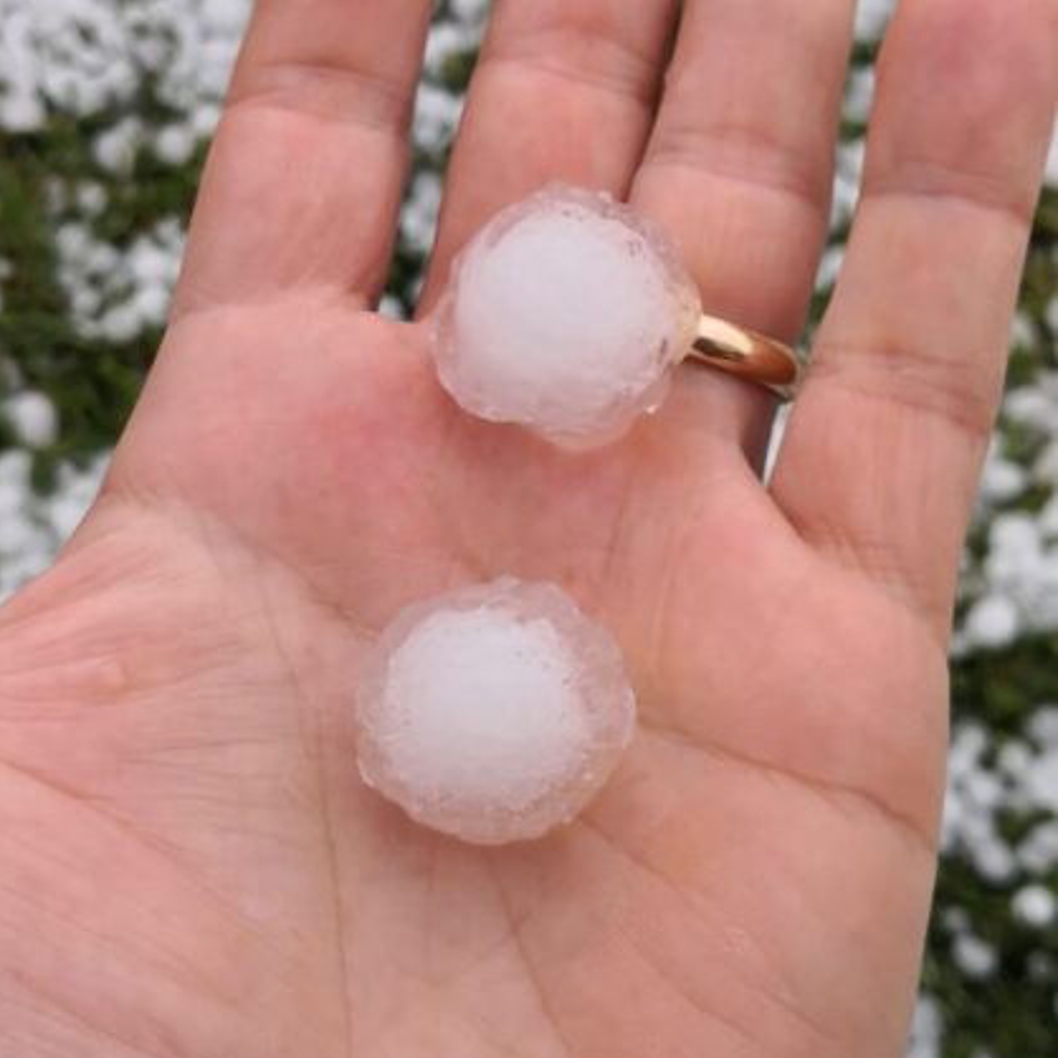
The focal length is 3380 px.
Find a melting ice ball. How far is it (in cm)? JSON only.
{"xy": [494, 709], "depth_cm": 37.1}
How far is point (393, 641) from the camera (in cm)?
37.5
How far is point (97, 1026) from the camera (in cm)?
34.5
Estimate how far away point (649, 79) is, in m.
0.42
